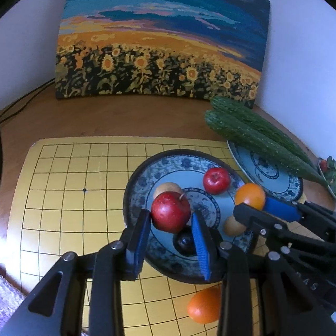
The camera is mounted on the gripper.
Input: Hey, how wide's the red apple at (170, 211)?
Output: 29 millimeters.
Input: Which is closest to the camera between the red apple at (170, 211) and the blue patterned plate at (137, 182)?
Output: The red apple.
Input: Checking: how far is the red apple at (170, 211) from the blue patterned plate at (137, 182)?
Output: 61 millimeters.
